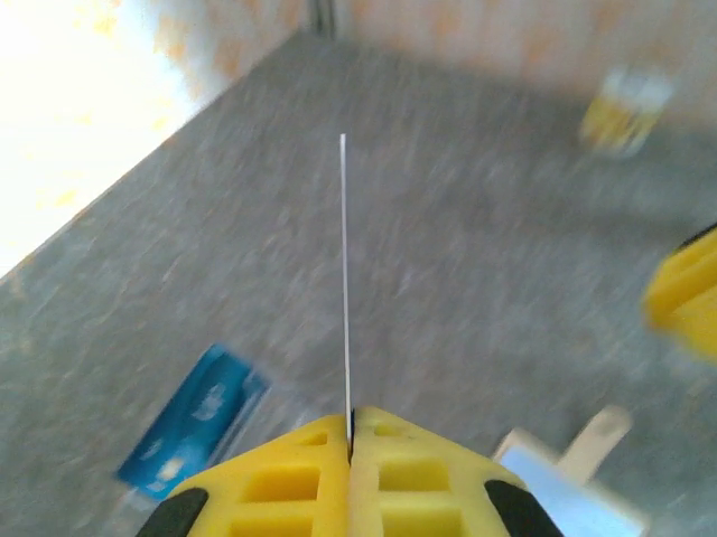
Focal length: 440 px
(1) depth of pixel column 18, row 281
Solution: The distance between the camera and pixel column 18, row 281 comes out to 0.459 m.
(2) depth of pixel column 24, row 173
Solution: The distance between the camera and pixel column 24, row 173 comes out to 0.447 m.
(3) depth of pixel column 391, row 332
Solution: The distance between the camera and pixel column 391, row 332 comes out to 0.403 m.
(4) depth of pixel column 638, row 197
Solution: The distance between the camera and pixel column 638, row 197 comes out to 0.476 m.
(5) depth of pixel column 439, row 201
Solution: The distance between the camera and pixel column 439, row 201 comes out to 0.488 m.
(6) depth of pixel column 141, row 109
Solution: The distance between the camera and pixel column 141, row 109 comes out to 0.531 m.
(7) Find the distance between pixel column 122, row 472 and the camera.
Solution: Looking through the camera, pixel column 122, row 472 is about 0.243 m away.
